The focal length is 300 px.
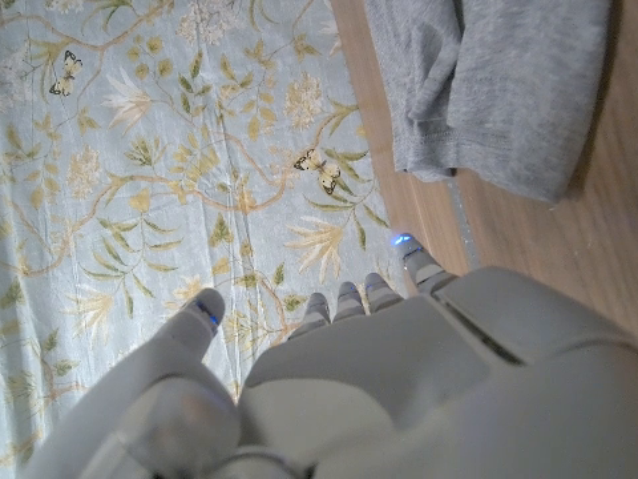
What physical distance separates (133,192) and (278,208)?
27.3cm

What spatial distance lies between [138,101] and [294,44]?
0.308 m

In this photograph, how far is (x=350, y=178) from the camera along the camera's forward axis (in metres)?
0.524

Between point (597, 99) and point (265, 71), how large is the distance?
20.96 inches

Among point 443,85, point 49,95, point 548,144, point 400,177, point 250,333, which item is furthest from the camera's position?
point 49,95

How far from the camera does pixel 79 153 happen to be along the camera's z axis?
55.1 cm

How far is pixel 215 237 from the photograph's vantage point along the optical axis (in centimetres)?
52.4

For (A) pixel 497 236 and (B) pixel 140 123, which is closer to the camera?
(A) pixel 497 236

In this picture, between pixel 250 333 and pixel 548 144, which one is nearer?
pixel 548 144

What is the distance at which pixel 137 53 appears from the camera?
0.563 m

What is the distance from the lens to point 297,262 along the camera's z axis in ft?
1.689

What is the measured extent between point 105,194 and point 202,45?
0.314 m

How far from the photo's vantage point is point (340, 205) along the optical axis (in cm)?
52.1

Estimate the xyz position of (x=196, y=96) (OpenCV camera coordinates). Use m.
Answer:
(-0.229, -0.244, 0.550)

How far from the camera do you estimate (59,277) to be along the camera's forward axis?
0.531 meters

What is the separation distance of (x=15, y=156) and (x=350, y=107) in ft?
2.113

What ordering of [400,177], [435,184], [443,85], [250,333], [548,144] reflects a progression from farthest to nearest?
[250,333], [400,177], [435,184], [443,85], [548,144]

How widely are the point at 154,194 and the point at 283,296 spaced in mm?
293

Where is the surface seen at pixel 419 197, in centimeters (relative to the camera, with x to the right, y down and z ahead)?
(11.1, -4.2, 33.2)

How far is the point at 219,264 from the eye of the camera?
520 millimetres

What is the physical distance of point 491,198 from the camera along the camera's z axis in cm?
19.9

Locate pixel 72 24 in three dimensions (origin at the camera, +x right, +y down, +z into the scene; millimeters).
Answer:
(-485, -387, 575)
